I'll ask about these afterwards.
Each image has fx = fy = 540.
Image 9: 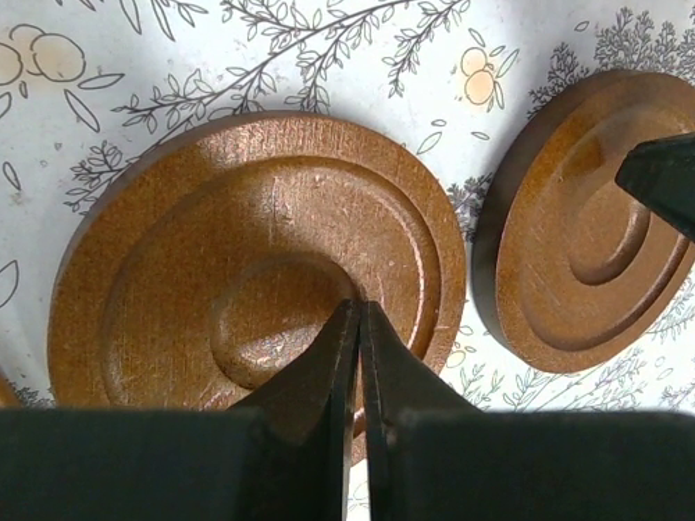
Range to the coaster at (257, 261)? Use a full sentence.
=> Looking through the camera, the coaster at (257, 261) is about 13.2cm away.
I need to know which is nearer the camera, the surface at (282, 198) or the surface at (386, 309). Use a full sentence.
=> The nearer to the camera, of the surface at (282, 198) and the surface at (386, 309), is the surface at (282, 198).
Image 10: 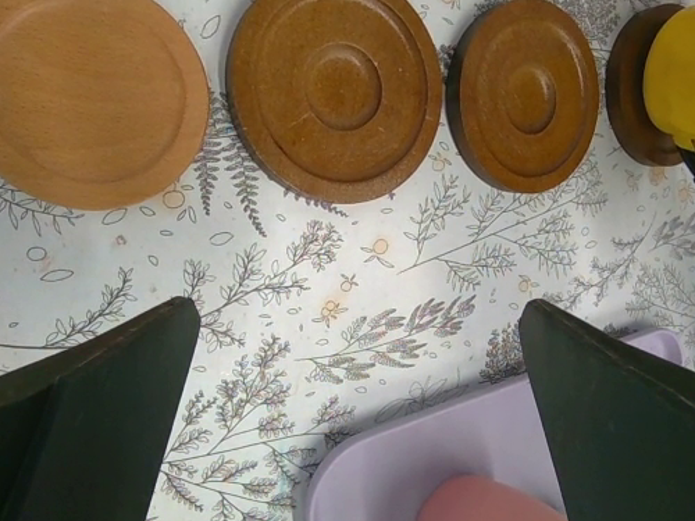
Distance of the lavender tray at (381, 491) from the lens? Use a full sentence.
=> In camera coordinates, the lavender tray at (381, 491) has a depth of 30.1cm.
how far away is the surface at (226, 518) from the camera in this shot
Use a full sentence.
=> The surface at (226, 518) appears at a camera distance of 26.6cm.
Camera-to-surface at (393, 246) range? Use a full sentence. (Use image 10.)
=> The surface at (393, 246) sits 28.6cm from the camera.
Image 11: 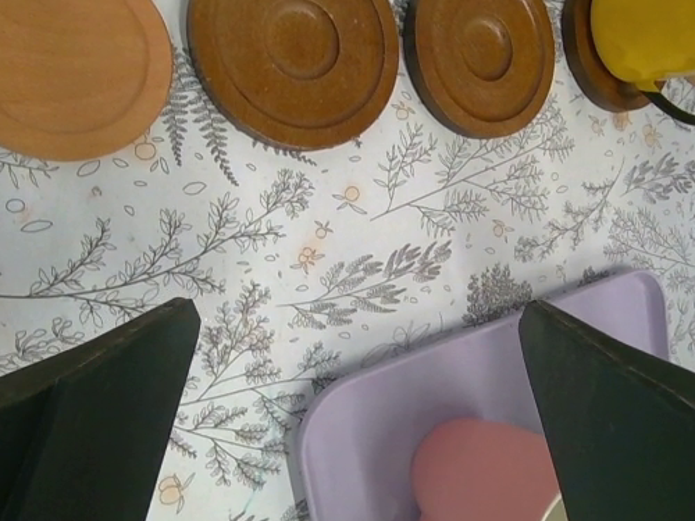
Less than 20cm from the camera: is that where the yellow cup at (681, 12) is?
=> no
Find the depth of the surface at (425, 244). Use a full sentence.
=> The z-distance from the camera to the surface at (425, 244) is 31.6cm.
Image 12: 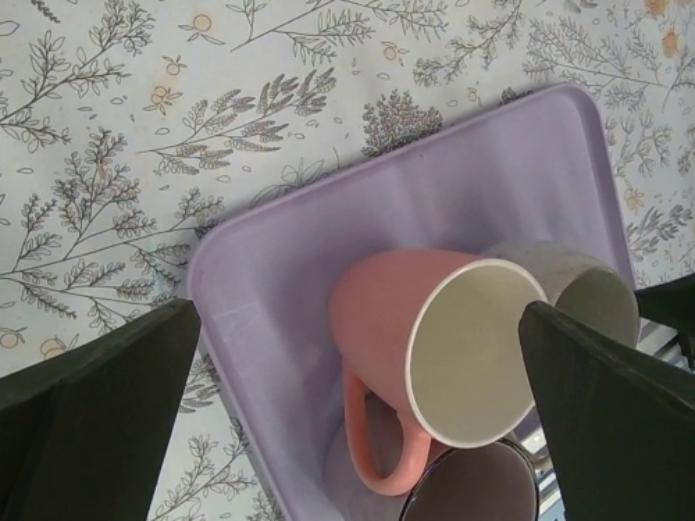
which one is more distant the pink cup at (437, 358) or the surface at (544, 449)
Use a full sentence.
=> Seen from the camera, of the pink cup at (437, 358) and the surface at (544, 449) the further one is the surface at (544, 449).
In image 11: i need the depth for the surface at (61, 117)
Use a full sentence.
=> The distance from the camera to the surface at (61, 117) is 22.2cm.
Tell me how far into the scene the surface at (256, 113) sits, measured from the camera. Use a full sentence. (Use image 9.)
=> Looking through the camera, the surface at (256, 113) is about 12.2cm away.
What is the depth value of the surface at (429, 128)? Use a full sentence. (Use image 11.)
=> As far as I can tell, the surface at (429, 128) is 31.1cm from the camera.
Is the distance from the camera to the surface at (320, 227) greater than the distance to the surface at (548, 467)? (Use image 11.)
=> yes
